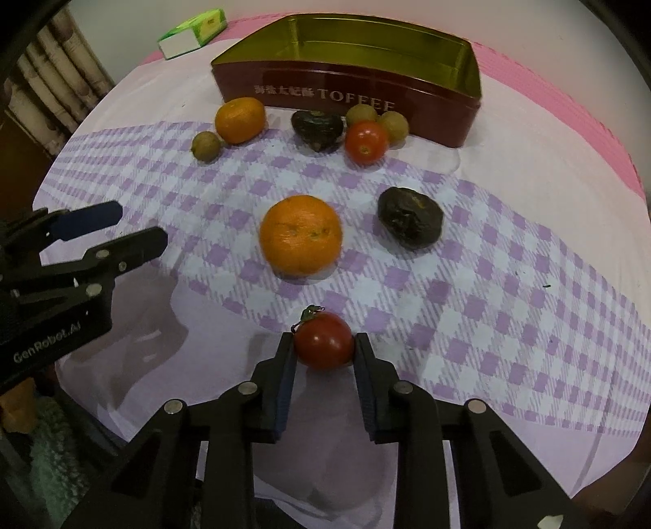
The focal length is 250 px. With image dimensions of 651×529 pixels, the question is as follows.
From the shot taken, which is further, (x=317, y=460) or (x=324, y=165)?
(x=324, y=165)

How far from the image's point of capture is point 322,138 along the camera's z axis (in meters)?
0.15

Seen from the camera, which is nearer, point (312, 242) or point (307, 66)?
point (312, 242)

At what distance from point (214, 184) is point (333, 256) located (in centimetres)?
11.1

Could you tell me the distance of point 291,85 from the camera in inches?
6.17

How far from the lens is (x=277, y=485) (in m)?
0.11

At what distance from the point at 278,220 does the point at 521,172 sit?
8.02 inches

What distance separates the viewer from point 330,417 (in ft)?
0.38

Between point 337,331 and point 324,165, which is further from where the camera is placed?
point 324,165

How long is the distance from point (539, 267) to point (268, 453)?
21.2cm

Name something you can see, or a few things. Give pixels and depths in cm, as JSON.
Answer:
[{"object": "small brownish-green fruit", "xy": [206, 147], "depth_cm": 15.5}, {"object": "dark wrinkled fruit", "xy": [410, 216], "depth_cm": 11.5}, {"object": "small red tomato", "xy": [324, 341], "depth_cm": 10.3}, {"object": "checked cloth", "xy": [467, 285], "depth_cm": 12.9}, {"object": "red toffee tin", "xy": [346, 92], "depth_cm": 15.0}]

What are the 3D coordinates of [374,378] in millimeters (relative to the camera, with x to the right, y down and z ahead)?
(17, 35, 81)

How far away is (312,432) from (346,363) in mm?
47

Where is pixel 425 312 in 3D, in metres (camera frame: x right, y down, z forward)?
(0.055, 0.019, 0.128)

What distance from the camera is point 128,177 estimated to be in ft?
0.59

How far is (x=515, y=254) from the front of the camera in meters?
0.13

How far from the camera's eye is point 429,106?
13.4 centimetres

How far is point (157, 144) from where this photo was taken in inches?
7.37
